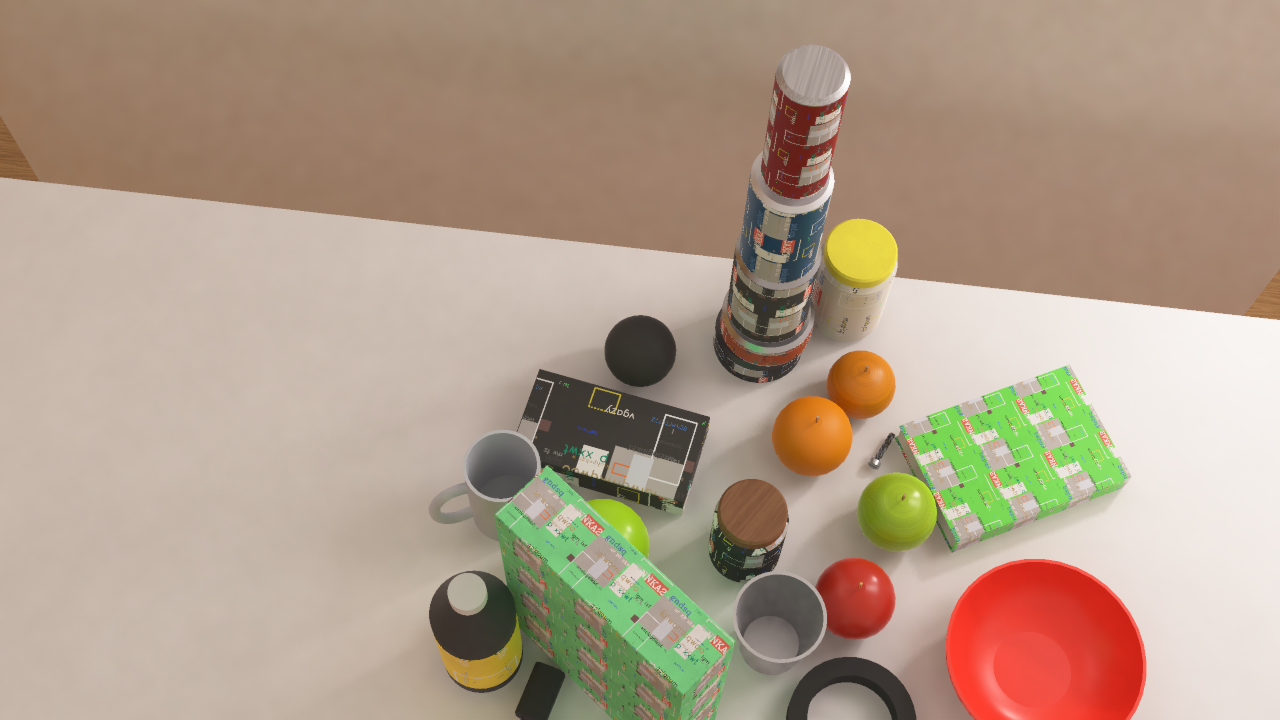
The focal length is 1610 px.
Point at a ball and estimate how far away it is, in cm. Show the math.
Position in the image: (640, 351)
Endpoints: (604, 351), (675, 351)
Apparent size = 675 - 604 = 71 px
Physical size ≈ 6.5 cm
Distance = focal length · physical size / apparent size = 1610 · 6.5 / 71 = 147.4 cm
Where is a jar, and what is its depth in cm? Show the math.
Position in the image: (748, 530)
Endpoints: (712, 521), (784, 539)
Apparent size = √((784 - 712)² + (539 - 521)²) = 74 px
Physical size ≈ 6.2 cm
Distance = focal length · physical size / apparent size = 1610 · 6.2 / 74 = 134.9 cm
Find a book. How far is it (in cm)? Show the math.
Position in the image: (1012, 457)
Endpoints: (929, 487), (1101, 422)
Apparent size = √((1101 - 929)² + (487 - 422)²) = 184 px
Physical size ≈ 17.5 cm
Distance = focal length · physical size / apparent size = 1610 · 17.5 / 184 = 153.1 cm
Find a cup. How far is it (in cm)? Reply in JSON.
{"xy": [778, 621], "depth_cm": 141.4}
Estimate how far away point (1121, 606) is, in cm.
137.5
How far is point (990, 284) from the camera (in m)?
1.95
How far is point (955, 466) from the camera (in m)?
1.46
